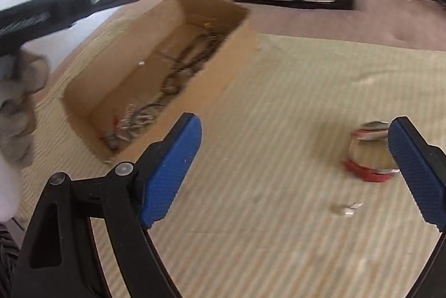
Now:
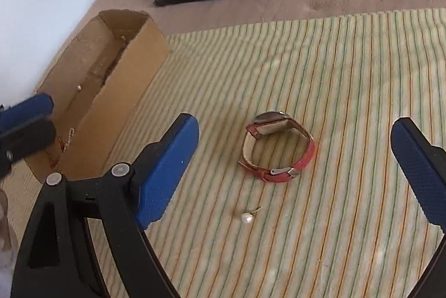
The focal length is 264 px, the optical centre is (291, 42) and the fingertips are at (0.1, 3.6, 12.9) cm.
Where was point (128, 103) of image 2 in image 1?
[212, 92]
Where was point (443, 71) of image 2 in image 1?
out of view
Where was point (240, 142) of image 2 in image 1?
[341, 146]
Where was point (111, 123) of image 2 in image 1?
[195, 107]
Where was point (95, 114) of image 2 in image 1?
[185, 96]
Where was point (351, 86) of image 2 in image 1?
[434, 110]
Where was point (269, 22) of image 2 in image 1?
[362, 43]
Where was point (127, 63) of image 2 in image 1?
[226, 52]
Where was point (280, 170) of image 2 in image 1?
[386, 170]
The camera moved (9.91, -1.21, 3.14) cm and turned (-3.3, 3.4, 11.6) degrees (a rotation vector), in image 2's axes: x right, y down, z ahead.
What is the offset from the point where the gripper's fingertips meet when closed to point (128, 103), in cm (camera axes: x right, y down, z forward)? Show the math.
Match in image 1: (212, 92)
Lens distortion: too large to triangulate
Estimated depth ≈ 26.9 cm
Right of the camera ≈ -19.8 cm
Down from the camera ≈ 7.4 cm
Offset = (right, down, depth) - fingertips = (-19.8, 7.4, 26.9) - (0.1, 3.6, 12.9) = (-19.9, 3.8, 14.0) cm
Between the fingers? no
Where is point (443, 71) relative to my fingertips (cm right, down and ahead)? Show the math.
Match in image 1: out of view, so can't triangulate
Estimated depth ≈ 22.0 cm
Right of the camera ≈ 14.4 cm
Down from the camera ≈ 2.7 cm
Offset = (right, down, depth) - fingertips = (14.4, 2.7, 22.0) - (0.1, 3.6, 12.9) = (14.3, -0.9, 9.1) cm
Between the fingers? no
